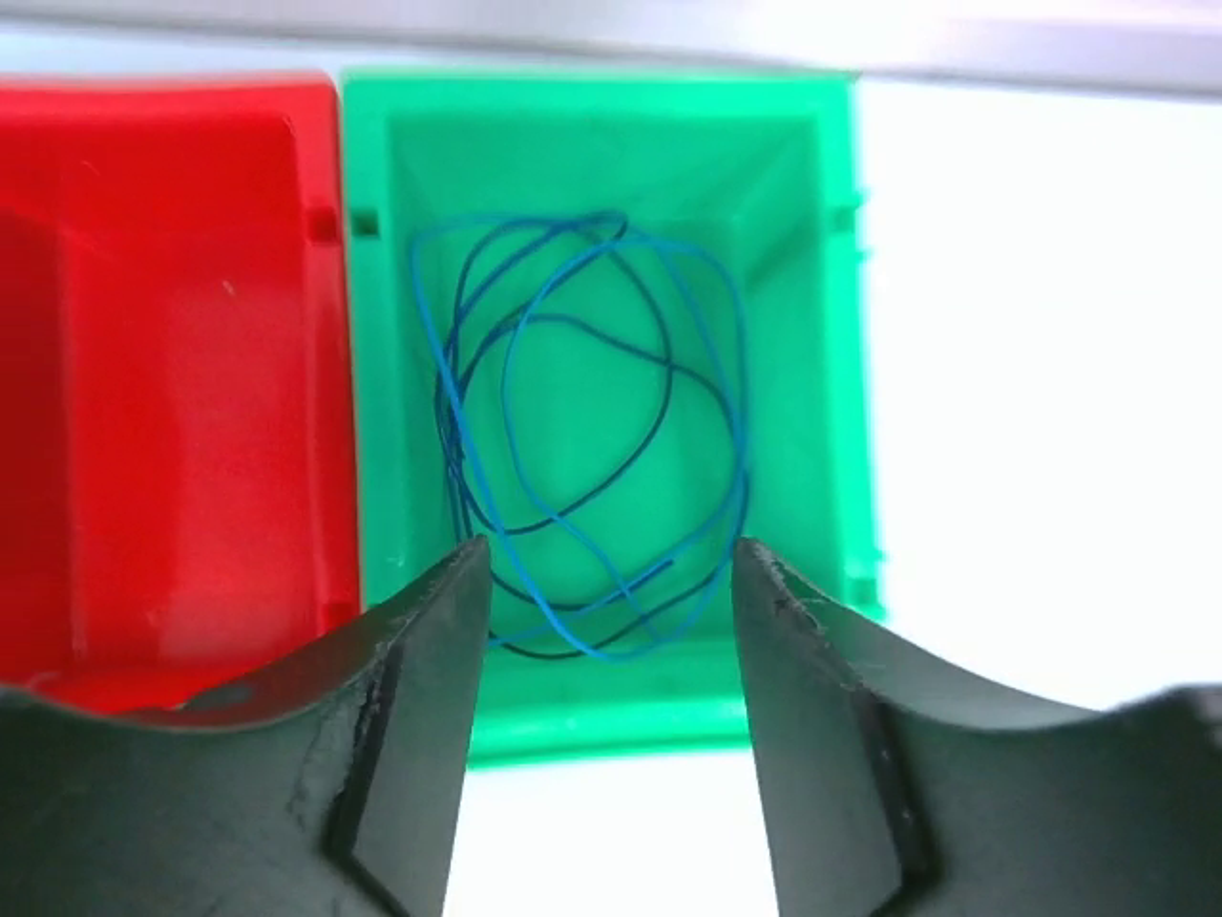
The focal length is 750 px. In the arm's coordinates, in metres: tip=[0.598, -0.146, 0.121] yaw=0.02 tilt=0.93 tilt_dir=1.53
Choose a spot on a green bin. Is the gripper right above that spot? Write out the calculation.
Green bin: at (722, 163)
Spot straight below the gripper: (589, 530)
Error right in the image ≈ 0.034 m
Error up in the image ≈ 0.099 m
Image right, in the arm's axes = (cos(yaw), sin(yaw)) = (cos(0.02), sin(0.02)) = (1.000, 0.020)
Image up, in the arm's axes = (-sin(yaw), cos(yaw)) = (-0.020, 1.000)
Move = error right × image right + error up × image up = 0.034 × (1.000, 0.020) + 0.099 × (-0.020, 1.000) = (0.032, 0.100) m
Goal = tip + move = (0.598, -0.146) + (0.032, 0.100) = (0.630, -0.046) m
Length of the move = √(0.032² + 0.100²) = 0.105 m
Lined up (within 0.02 m)? 0.105 ≥ 0.02, so no
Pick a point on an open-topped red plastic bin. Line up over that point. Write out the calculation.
Open-topped red plastic bin: at (180, 467)
Spot straight below the gripper: (589, 530)
Error right in the image ≈ -0.133 m
Error up in the image ≈ 0.022 m
Image right, in the arm's axes = (cos(yaw), sin(yaw)) = (cos(0.02), sin(0.02)) = (1.000, 0.020)
Image up, in the arm's axes = (-sin(yaw), cos(yaw)) = (-0.020, 1.000)
Move = error right × image right + error up × image up = -0.133 × (1.000, 0.020) + 0.022 × (-0.020, 1.000) = (-0.133, 0.019) m
Goal = tip + move = (0.598, -0.146) + (-0.133, 0.019) = (0.465, -0.127) m
Length of the move = √((-0.133)² + 0.019²) = 0.134 m
Lined up already (within 0.02 m)? 0.134 ≥ 0.02, so no
